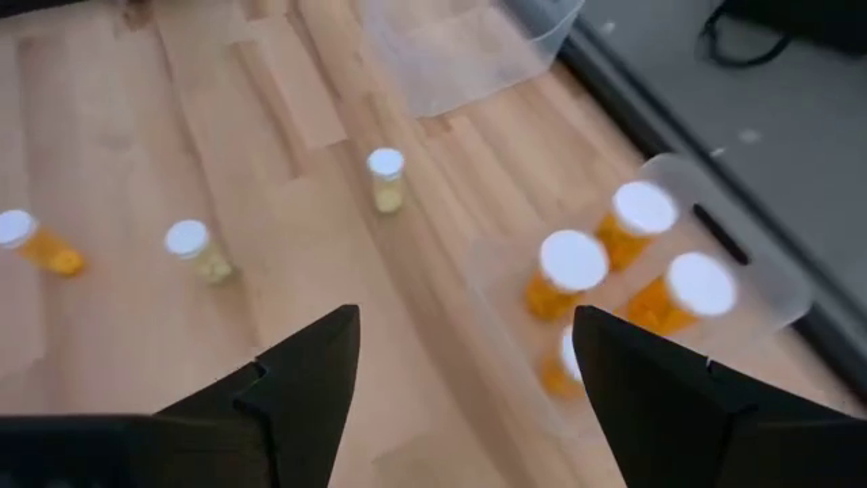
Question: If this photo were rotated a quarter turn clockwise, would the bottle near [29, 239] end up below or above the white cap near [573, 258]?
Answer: above

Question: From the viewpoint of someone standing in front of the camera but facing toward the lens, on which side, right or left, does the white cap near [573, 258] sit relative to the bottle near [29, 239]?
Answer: left

